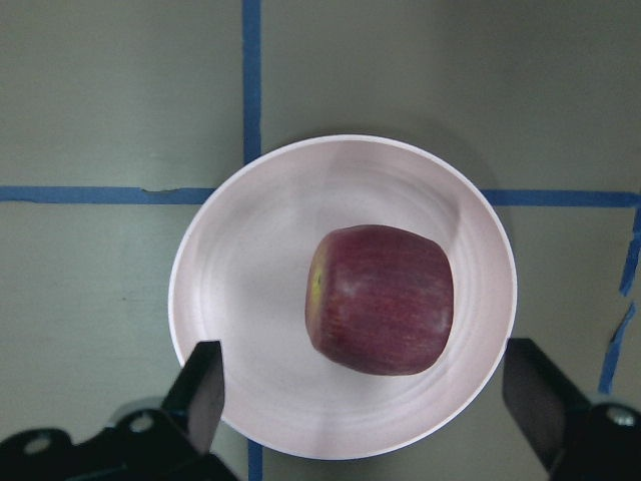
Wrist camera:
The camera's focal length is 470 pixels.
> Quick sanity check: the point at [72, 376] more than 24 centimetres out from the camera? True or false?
True
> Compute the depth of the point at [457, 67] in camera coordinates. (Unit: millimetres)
Roughly 260 millimetres
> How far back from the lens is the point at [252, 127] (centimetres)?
Roughly 26.3 centimetres
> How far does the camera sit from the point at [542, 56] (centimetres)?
Roughly 26.0 centimetres
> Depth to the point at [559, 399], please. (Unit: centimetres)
Roughly 10.9 centimetres
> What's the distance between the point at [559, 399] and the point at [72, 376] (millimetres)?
Roughly 292 millimetres
